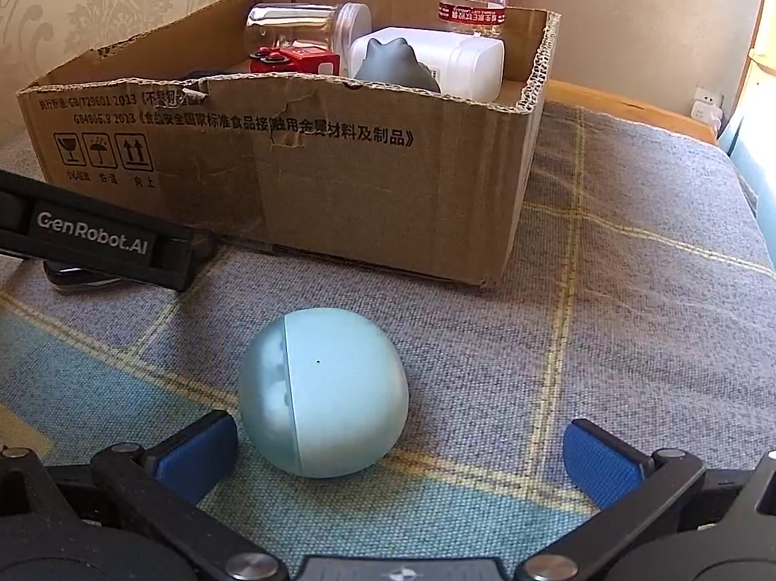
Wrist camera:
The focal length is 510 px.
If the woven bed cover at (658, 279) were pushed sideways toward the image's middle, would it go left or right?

Left

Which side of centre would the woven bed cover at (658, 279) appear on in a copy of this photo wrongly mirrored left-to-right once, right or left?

Left

